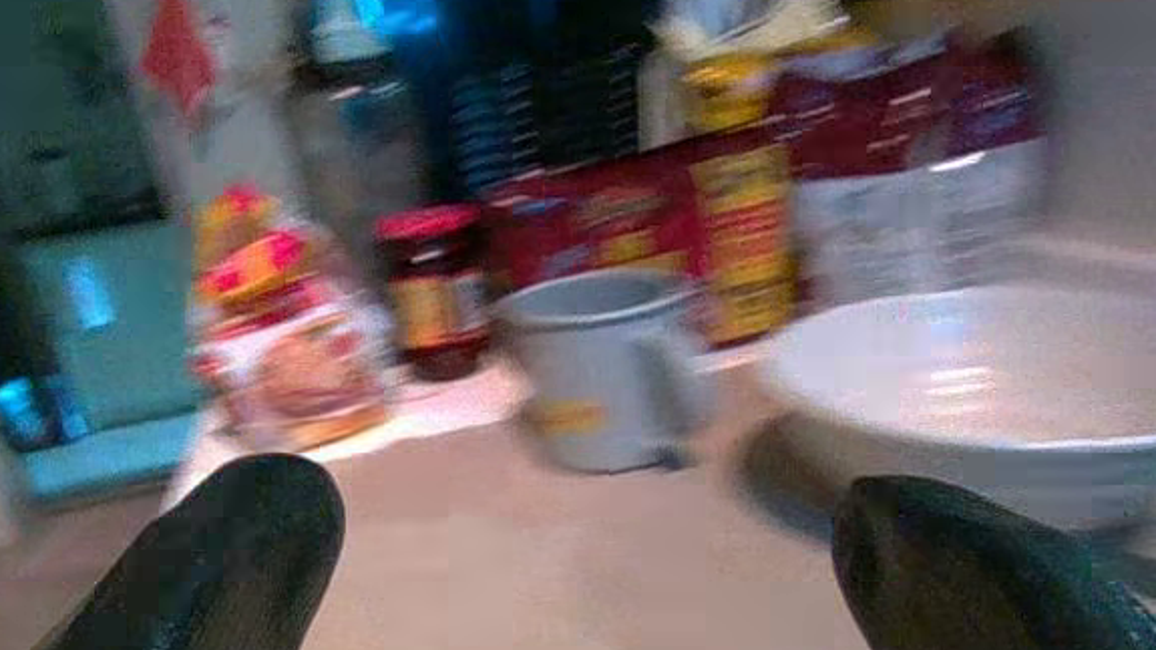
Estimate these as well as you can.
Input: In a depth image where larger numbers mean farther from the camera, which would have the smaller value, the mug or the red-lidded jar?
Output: The mug.
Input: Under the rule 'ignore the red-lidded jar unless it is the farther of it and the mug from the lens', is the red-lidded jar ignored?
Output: No.
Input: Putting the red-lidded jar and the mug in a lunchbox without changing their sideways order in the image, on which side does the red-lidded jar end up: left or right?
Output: Left.
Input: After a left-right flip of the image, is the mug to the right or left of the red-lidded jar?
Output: Left.
